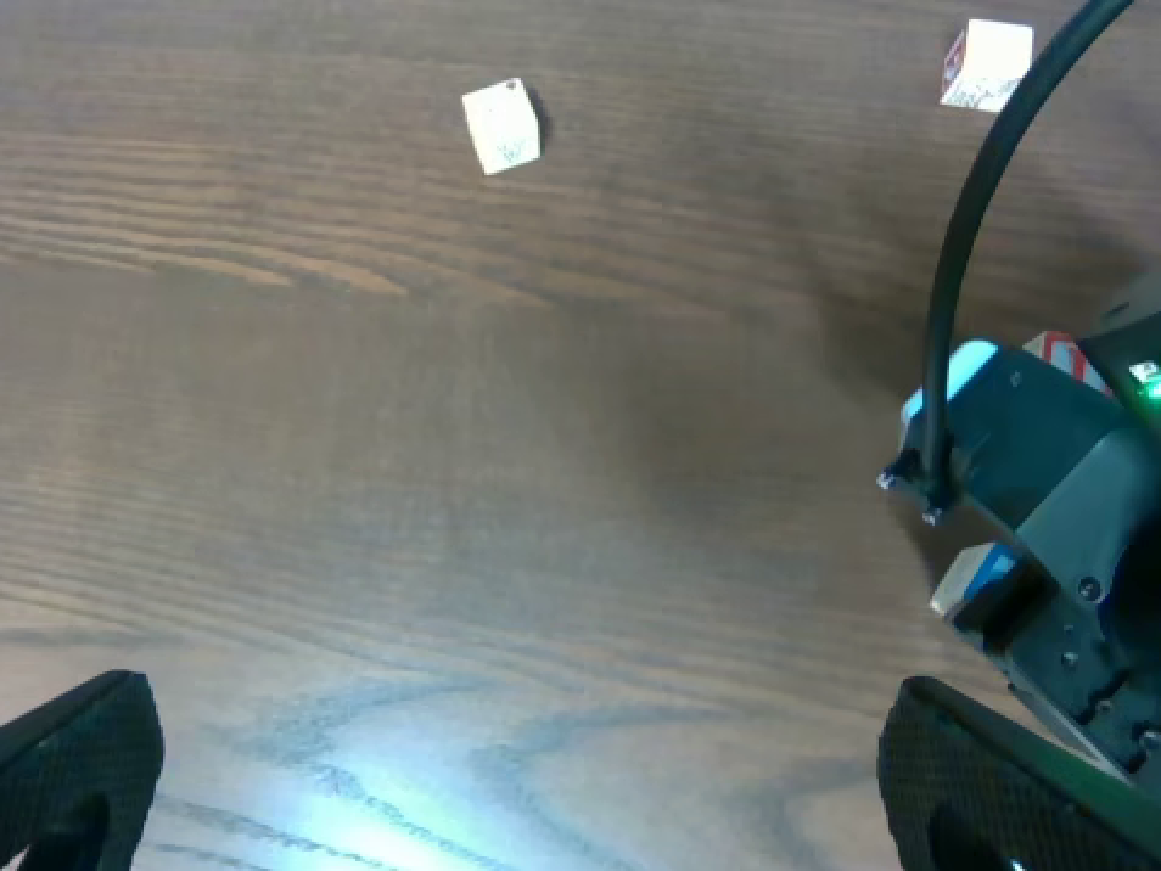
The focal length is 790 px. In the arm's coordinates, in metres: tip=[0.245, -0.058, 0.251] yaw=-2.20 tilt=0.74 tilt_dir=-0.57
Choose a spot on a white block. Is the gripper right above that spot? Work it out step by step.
White block: at (497, 108)
Spot straight below the gripper: (537, 680)
Offset right in the image: about -0.020 m
Offset up in the image: about 0.271 m
Image right, in the arm's axes = (cos(yaw), sin(yaw)) = (cos(-2.20), sin(-2.20)) = (-0.589, -0.808)
Image up, in the arm's axes = (-sin(yaw), cos(yaw)) = (0.808, -0.589)
Move = offset right * image right + offset up * image up = -0.020 * (-0.589, -0.808) + 0.271 * (0.808, -0.589) = (0.231, -0.143) m
Goal = tip + move = (0.245, -0.058) + (0.231, -0.143) = (0.476, -0.201) m
Length of the move = sqrt(0.231^2 + (-0.143)^2) = 0.272 m
Lined up (within 0.02 m)? 0.272 >= 0.02, so no
